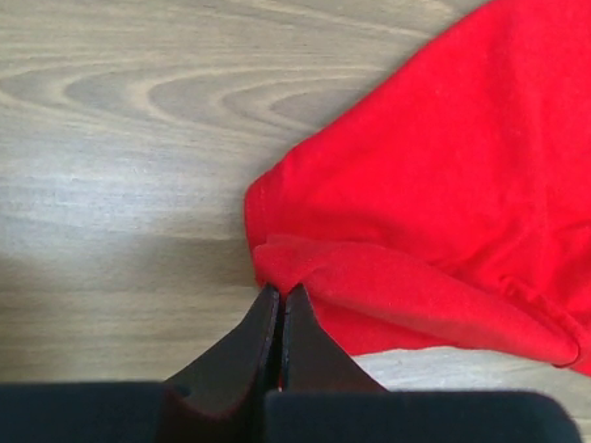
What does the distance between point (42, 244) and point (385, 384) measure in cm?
17.8

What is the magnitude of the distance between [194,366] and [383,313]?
17.2 centimetres

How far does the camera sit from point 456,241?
266mm

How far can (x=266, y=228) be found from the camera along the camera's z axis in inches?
9.60

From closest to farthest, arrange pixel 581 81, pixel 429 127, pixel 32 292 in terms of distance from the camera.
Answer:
pixel 32 292 → pixel 429 127 → pixel 581 81

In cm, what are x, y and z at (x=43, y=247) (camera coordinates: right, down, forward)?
(-11.0, 1.1, 22.6)

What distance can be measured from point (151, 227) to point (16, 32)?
102 mm

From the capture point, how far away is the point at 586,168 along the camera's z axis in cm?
29.1

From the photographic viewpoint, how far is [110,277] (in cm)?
23.2

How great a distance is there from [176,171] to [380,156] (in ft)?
0.326

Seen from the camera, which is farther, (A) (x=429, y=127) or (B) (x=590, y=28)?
(B) (x=590, y=28)

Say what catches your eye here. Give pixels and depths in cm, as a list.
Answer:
- red t-shirt [513, 172]: 27.6 cm

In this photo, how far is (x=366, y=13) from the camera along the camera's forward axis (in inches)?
10.34

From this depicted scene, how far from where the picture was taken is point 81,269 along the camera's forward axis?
0.229 m

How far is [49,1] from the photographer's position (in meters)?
0.228

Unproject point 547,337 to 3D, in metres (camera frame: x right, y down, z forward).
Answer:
(0.134, 0.062, 0.267)

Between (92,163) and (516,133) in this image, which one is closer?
(92,163)

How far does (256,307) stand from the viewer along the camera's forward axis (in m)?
0.123
